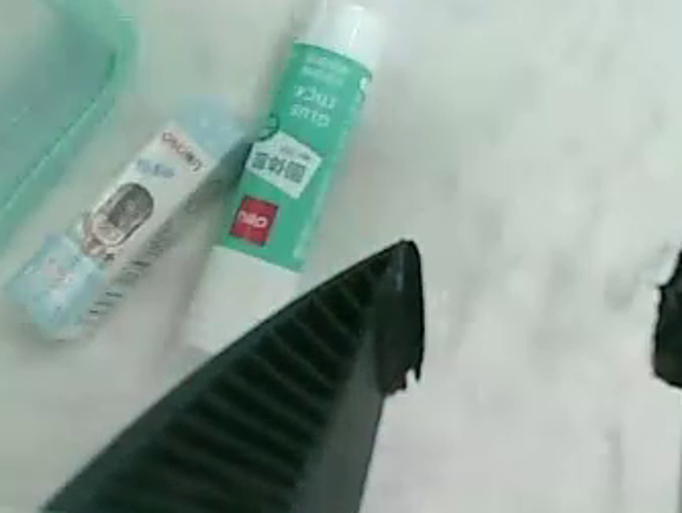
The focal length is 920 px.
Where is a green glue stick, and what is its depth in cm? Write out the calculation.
Position in the image: (256, 260)
Opposite edges: (246, 165), (326, 195)
Apparent size = sqrt((326 - 246)**2 + (195 - 165)**2) = 85 px
True size ~ 1.9 cm
Distance from the camera = focal length * true size / apparent size = 920 * 1.9 / 85 = 20.6 cm
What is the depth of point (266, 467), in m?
0.09
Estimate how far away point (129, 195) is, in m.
0.21
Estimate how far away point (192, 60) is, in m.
0.23
